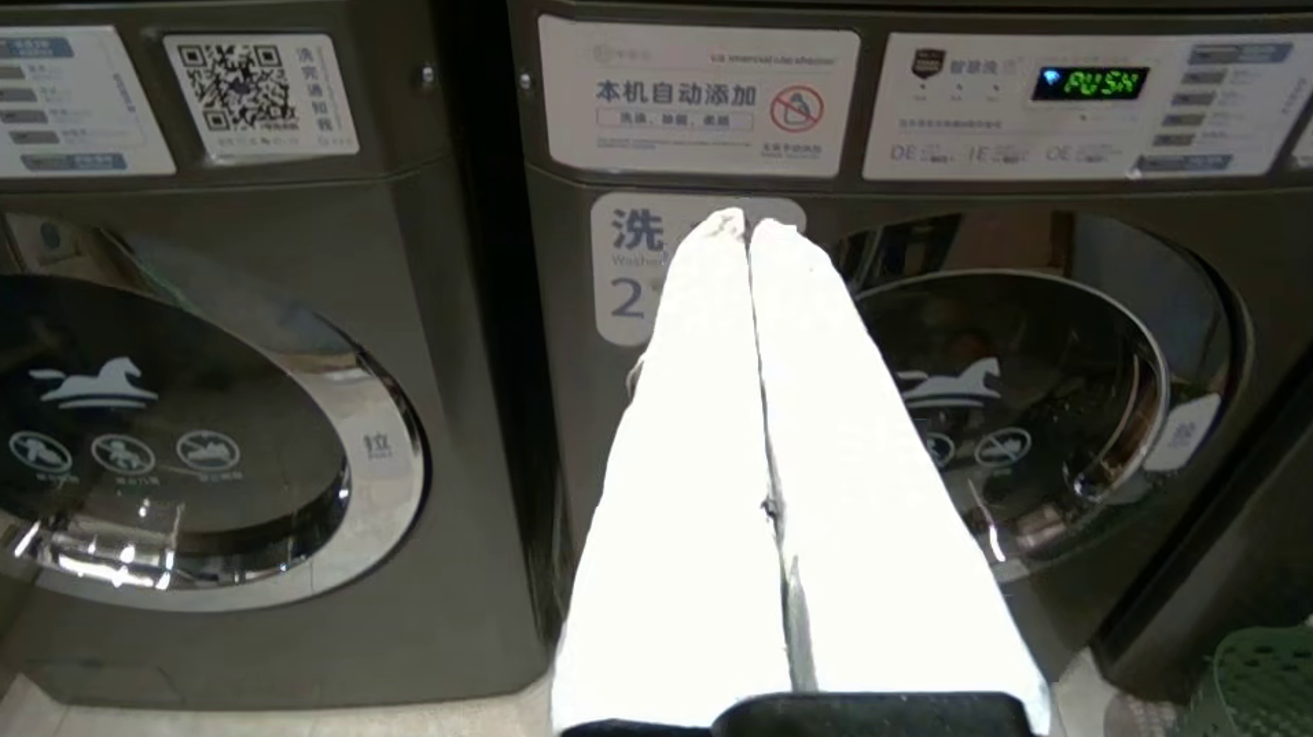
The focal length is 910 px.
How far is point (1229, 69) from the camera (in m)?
0.563
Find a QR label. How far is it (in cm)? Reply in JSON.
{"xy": [263, 87], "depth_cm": 56.8}
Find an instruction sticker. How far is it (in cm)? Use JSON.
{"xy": [684, 100], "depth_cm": 57.7}
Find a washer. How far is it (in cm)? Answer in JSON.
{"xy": [142, 395], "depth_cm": 78.1}
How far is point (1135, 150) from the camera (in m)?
0.604
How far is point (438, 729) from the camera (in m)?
1.207
